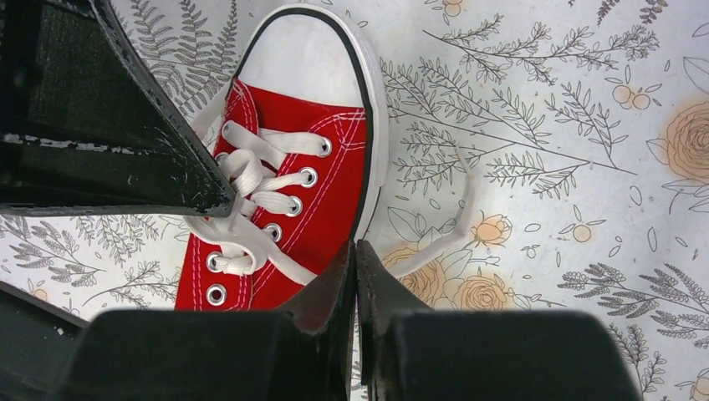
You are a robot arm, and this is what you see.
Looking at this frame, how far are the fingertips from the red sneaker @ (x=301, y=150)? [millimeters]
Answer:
55 millimeters.
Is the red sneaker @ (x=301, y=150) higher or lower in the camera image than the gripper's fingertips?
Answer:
Higher.
